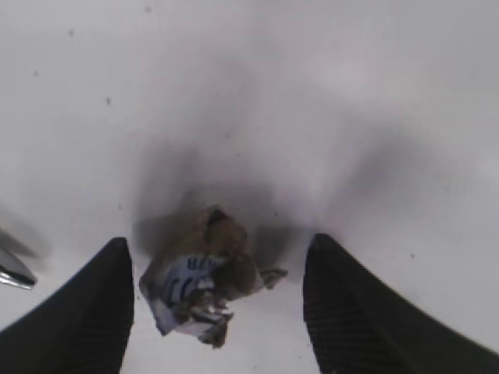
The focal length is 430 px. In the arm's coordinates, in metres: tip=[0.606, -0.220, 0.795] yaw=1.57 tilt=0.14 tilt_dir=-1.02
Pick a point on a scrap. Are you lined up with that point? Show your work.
Scrap: at (196, 284)
Where the gripper would land: (215, 248)
Gap right in the picture ≈ -0.003 m
Gap up in the picture ≈ 0.005 m (measured in the arm's xy plane; from this camera angle, the point appears below the landing spot)
Picture right, in the arm's axes = (cos(yaw), sin(yaw)) = (cos(1.57), sin(1.57)) = (0.001, 1.000)
Picture up, in the arm's axes = (-sin(yaw), cos(yaw)) = (-1.000, 0.001)
Move = gap right * picture right + gap up * picture up = -0.003 * (0.001, 1.000) + 0.005 * (-1.000, 0.001) = (-0.005, -0.003) m
New position = tip + move = (0.606, -0.220) + (-0.005, -0.003) = (0.601, -0.223) m
Distance to move = sqrt((-0.005)^2 + (-0.003)^2) = 0.006 m
Lined up (within 0.02 m)? 0.006 < 0.02, so yes
